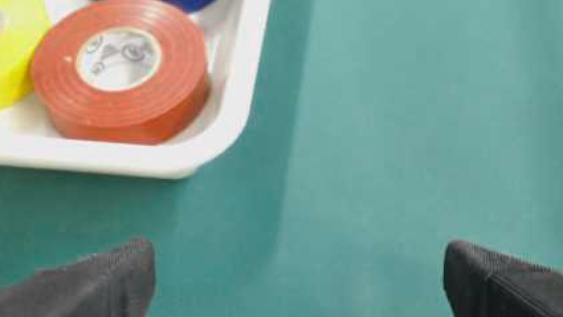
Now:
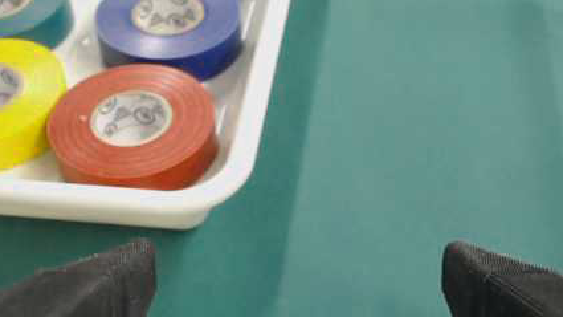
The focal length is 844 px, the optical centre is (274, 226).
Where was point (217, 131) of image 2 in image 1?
[210, 69]
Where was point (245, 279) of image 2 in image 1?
[242, 231]
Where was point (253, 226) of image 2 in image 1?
[249, 173]
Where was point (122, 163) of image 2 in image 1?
[111, 110]
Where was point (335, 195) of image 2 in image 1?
[334, 139]
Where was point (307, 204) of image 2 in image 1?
[305, 149]
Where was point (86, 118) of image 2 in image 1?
[72, 60]
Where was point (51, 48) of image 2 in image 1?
out of view
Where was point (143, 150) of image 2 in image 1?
[133, 95]
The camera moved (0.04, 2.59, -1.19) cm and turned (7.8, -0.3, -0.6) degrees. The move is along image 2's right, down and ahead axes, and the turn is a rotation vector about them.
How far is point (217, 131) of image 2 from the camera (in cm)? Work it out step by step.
In image 1: (210, 69)
Lens distortion: small
Corrected for the turn = (210, 69) rotated by (-7.8, 0.3, 0.6) degrees = (216, 185)
Shift in y = 185 - 131 = 54 px
Pixels from centre = 185 - 226 = -41 px
Depth = (focal length * move down - pixels from centre * move ahead) / shift = (844 * 2.59 - (-41) * (-1.19)) / 54 = (2185.96 - 48.79) / 54 = 2137.17 / 54 = 39.6 cm
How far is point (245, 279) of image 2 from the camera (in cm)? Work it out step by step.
In image 1: (242, 231)
Lens distortion: small
Corrected for the turn = (242, 231) rotated by (-7.8, 0.3, 0.6) degrees = (245, 346)
Shift in y = 346 - 279 = 67 px
Pixels from centre = 346 - 226 = 120 px
Depth = (focal length * move down - pixels from centre * move ahead) / shift = (844 * 2.59 - 120 * (-1.19)) / 67 = (2185.96 - (-142.8)) / 67 = 2328.76 / 67 = 34.8 cm
